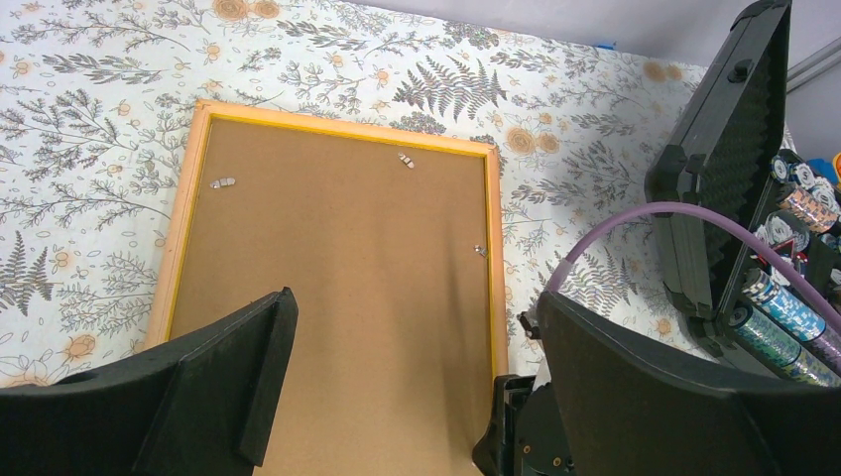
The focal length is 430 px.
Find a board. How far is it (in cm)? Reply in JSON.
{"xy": [345, 225], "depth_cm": 45.5}
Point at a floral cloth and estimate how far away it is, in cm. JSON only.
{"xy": [112, 61], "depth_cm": 44.5}
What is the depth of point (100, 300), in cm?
37.6
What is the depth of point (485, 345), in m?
0.454
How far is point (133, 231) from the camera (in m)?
0.400
